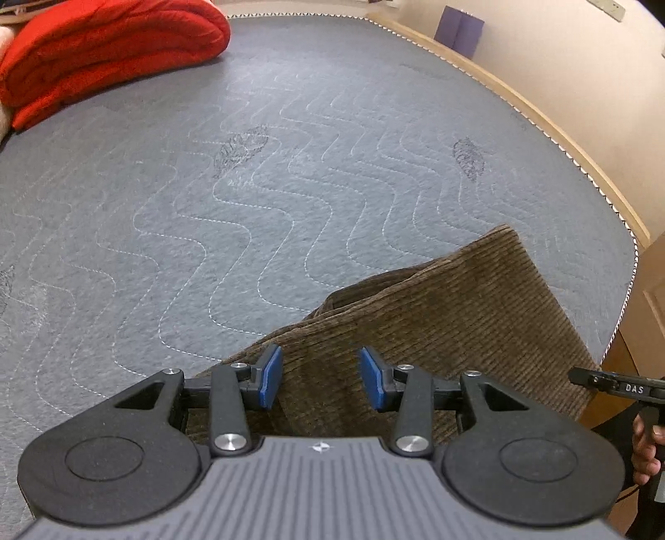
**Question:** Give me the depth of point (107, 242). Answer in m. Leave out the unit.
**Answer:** 0.291

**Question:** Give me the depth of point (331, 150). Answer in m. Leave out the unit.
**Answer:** 0.433

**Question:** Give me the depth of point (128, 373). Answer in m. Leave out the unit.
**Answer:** 0.227

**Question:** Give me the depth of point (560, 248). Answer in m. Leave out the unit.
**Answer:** 0.422

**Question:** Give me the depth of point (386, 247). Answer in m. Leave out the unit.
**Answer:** 0.354

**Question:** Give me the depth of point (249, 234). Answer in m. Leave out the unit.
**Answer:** 0.330

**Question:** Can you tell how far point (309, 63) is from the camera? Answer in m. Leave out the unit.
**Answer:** 0.631

